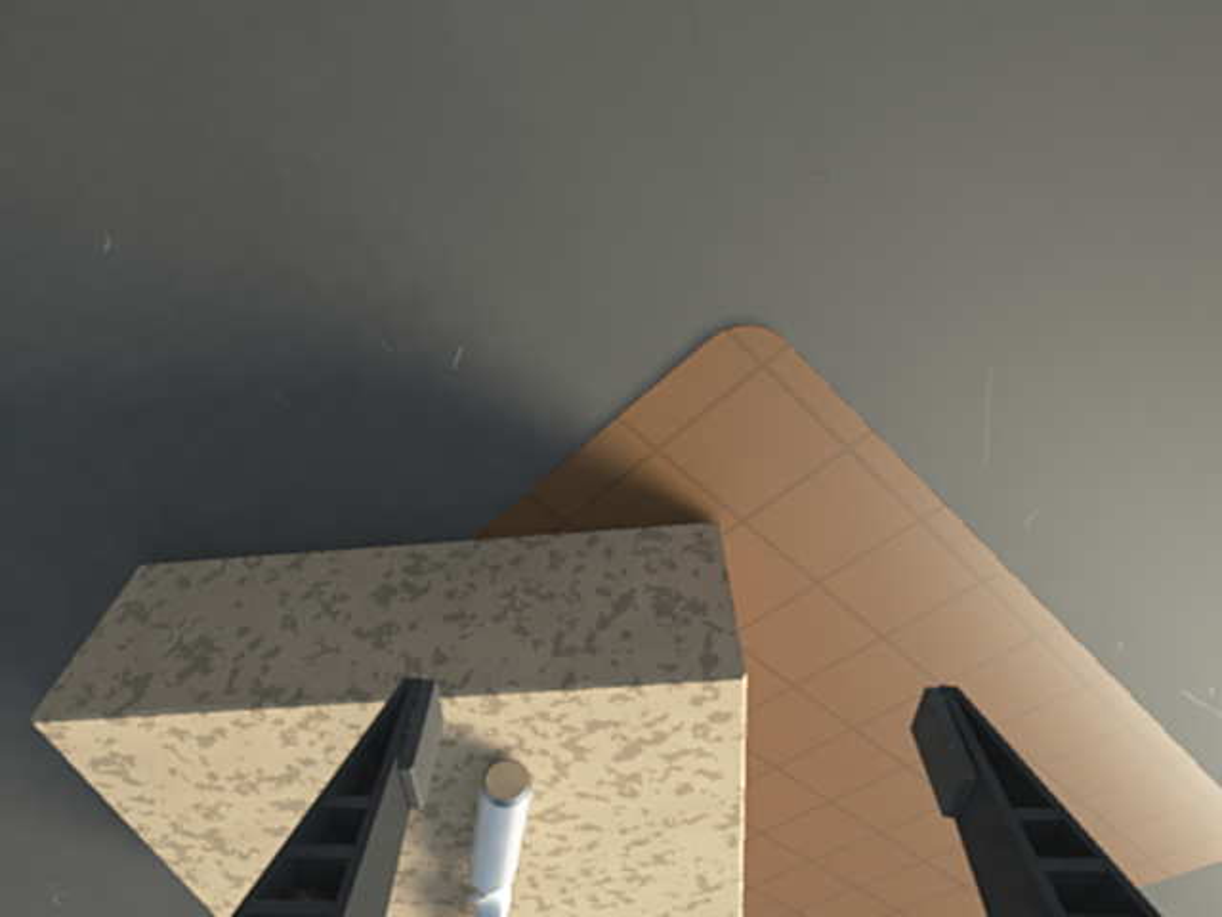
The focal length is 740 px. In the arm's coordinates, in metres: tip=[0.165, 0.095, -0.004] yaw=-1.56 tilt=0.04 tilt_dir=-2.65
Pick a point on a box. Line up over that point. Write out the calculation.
Box: pixel (520, 671)
Spot straight below the gripper: (659, 498)
Offset right in the picture ~ -0.028 m
Offset up in the picture ~ -0.011 m
Picture right, in the arm's axes = (cos(yaw), sin(yaw)) = (cos(-1.56), sin(-1.56)) = (0.011, -1.000)
Picture up, in the arm's axes = (-sin(yaw), cos(yaw)) = (1.000, 0.011)
Move = offset right * picture right + offset up * picture up = -0.028 * (0.011, -1.000) + (-0.011) * (1.000, 0.011) = (-0.011, 0.028) m
Goal = tip + move = (0.165, 0.095) + (-0.011, 0.028) = (0.154, 0.123) m
Length of the move = sqrt((-0.011)**2 + 0.028**2) = 0.030 m
Lined up before moving (within 0.02 m)? 0.030 >= 0.02, so no
